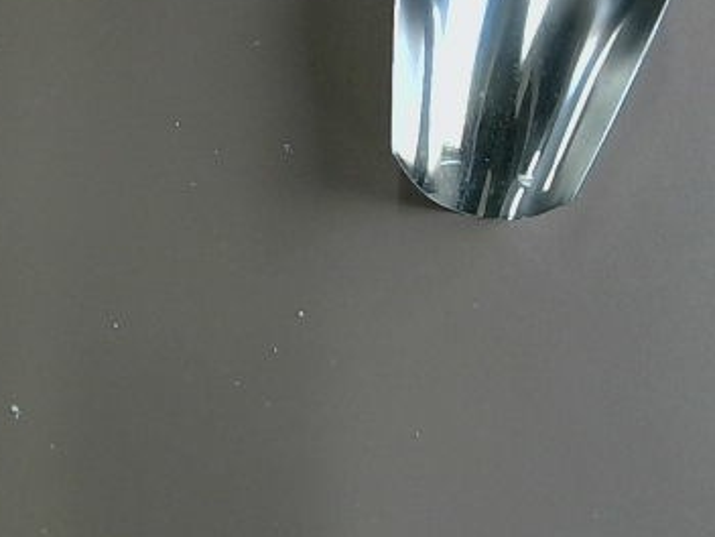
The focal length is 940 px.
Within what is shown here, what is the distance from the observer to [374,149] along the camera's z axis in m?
0.351

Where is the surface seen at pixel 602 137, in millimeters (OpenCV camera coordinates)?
(85, -45, 320)

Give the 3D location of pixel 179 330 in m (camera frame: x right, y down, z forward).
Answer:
(-0.066, 0.023, 0.355)

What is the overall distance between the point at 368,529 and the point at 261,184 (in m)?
0.132

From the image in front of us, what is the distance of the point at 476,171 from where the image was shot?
0.338 metres

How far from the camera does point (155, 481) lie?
35.3cm

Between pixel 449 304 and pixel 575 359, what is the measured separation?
0.050 meters

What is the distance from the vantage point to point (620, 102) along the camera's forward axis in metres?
0.316

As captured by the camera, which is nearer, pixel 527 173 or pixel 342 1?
pixel 527 173

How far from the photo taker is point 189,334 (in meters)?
0.354

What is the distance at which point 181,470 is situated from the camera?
1.156 feet

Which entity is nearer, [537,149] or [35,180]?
[537,149]

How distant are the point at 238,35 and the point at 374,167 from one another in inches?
2.90

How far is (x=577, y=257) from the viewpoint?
34.2cm

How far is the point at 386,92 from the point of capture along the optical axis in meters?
0.352

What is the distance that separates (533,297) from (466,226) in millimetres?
36

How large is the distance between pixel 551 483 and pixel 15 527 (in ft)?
0.646

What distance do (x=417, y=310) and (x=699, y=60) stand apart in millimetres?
140

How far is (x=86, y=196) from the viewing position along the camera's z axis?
360 mm

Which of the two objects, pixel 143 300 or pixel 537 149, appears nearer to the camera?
pixel 537 149

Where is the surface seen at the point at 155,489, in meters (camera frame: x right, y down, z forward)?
(-0.074, 0.080, 0.353)
